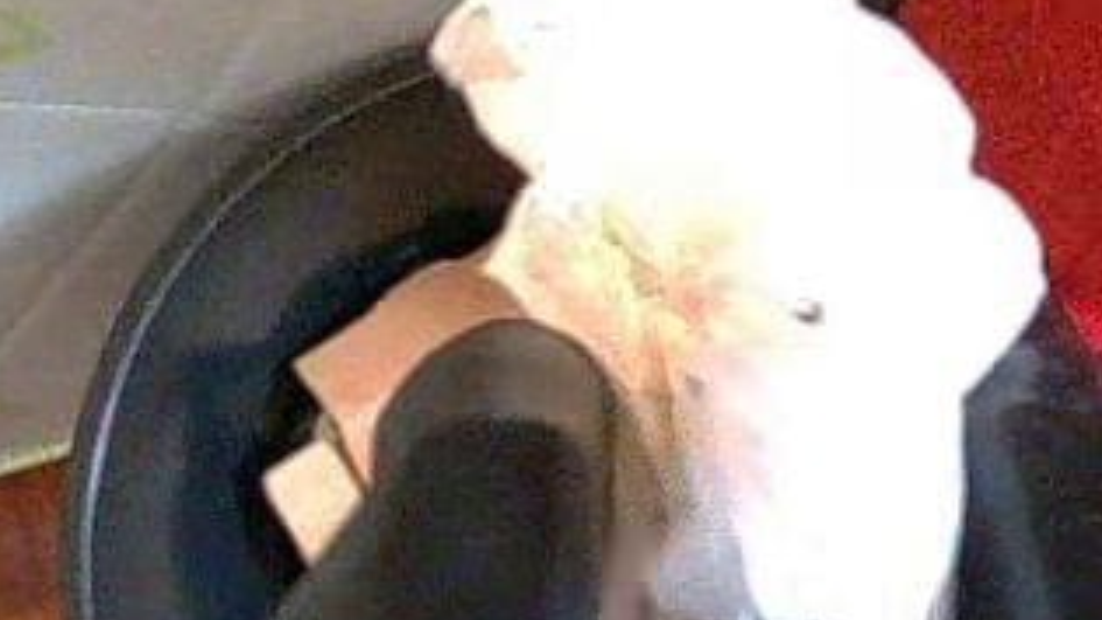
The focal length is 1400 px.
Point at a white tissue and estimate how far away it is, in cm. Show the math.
Position in the image: (757, 222)
Endpoints: (599, 356), (1041, 262)
Span in pixels = √((1041 − 599)² + (356 − 262)²) = 452 px
Actual span ≈ 2.6 cm
Distance from the camera = focal length × actual span ÷ span in pixels = 1400 × 2.6 ÷ 452 = 8.1 cm
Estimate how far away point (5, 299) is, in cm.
46.8
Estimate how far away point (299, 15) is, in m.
0.358
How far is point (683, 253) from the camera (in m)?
0.077
